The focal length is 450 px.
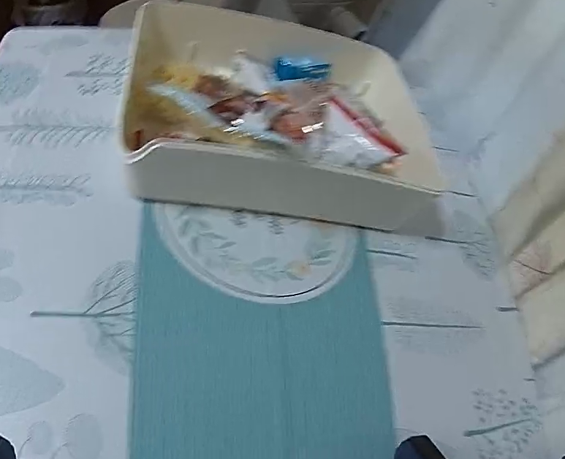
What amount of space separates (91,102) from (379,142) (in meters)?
0.306

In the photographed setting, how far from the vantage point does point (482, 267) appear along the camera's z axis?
1.707 ft

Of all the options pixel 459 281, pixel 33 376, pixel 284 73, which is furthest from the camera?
pixel 284 73

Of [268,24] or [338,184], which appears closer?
[338,184]

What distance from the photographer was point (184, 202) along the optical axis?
0.411 meters

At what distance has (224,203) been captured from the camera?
42.0 centimetres

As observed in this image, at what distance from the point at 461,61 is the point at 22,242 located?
0.647m

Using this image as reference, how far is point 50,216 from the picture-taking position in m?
0.363

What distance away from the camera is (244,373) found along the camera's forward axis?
344 millimetres

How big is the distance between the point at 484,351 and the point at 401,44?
654 mm

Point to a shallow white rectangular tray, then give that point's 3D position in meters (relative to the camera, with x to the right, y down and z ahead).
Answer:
(276, 186), at (-0.005, -0.038, 0.402)

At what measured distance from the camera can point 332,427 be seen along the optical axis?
13.52 inches

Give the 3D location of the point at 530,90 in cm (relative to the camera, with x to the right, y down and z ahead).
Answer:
(32.3, -19.0, 50.0)

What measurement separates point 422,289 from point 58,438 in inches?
14.71

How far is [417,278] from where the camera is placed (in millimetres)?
468

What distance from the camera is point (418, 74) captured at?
0.711 m

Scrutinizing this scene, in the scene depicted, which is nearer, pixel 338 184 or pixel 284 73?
pixel 338 184

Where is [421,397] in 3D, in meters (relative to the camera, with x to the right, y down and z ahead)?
(0.136, 0.150, 0.390)
